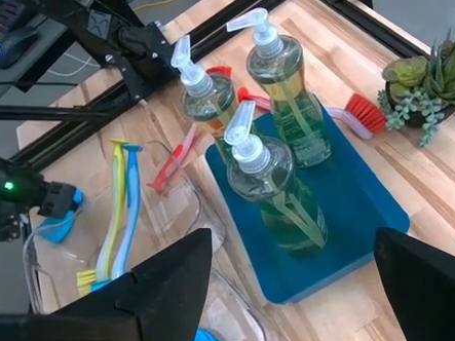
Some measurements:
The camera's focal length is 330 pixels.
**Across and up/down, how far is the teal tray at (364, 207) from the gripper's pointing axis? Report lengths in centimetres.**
right 12.0, down 13.5

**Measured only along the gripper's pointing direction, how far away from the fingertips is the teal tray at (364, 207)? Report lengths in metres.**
0.314

